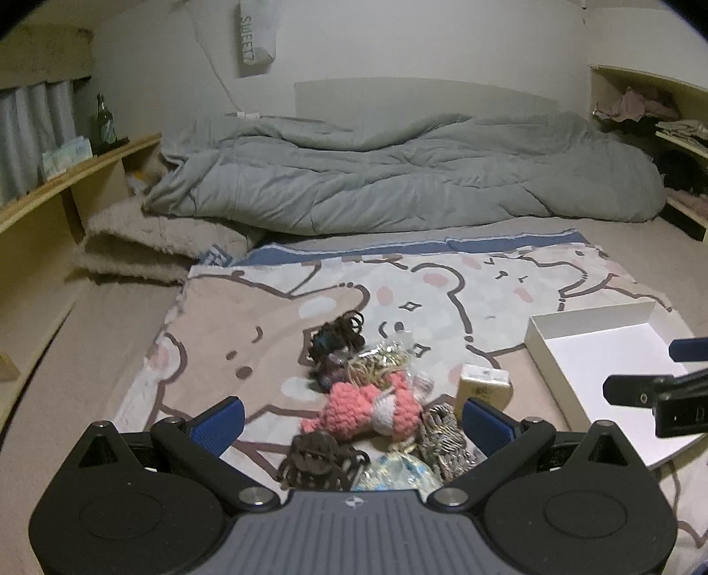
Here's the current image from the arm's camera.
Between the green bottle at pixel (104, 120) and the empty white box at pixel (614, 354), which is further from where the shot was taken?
the green bottle

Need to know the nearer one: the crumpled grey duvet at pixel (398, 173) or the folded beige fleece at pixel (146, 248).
the folded beige fleece

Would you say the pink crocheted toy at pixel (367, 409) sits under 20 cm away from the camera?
no

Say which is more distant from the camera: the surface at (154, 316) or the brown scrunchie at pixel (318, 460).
the surface at (154, 316)

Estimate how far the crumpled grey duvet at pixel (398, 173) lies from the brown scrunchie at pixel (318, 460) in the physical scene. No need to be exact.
81 cm

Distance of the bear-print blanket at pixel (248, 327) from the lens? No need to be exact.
53 cm

